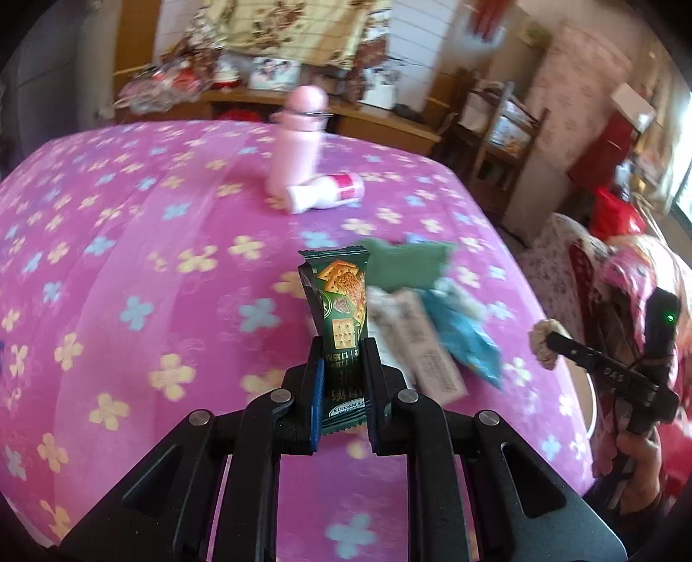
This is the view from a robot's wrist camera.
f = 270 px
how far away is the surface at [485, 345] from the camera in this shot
The estimated depth of the surface at [485, 345] from the camera is 21.8 centimeters.
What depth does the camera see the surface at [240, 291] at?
The range from the camera to the surface at [240, 291] is 25.3 centimeters.
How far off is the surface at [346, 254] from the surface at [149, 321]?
A straight line from the surface at [149, 321] to the surface at [346, 254] would be 20.4 centimeters long.
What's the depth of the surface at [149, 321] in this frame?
The surface at [149, 321] appears at a camera distance of 20.0 centimeters.
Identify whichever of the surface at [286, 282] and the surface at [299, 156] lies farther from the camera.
Comparing how far the surface at [286, 282] and the surface at [299, 156] are from the camera, the farther is the surface at [299, 156].
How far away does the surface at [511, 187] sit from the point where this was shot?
The surface at [511, 187] lies at roughly 130.7 centimeters from the camera.
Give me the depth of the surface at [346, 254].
The depth at the surface at [346, 254] is 12.5 centimeters.
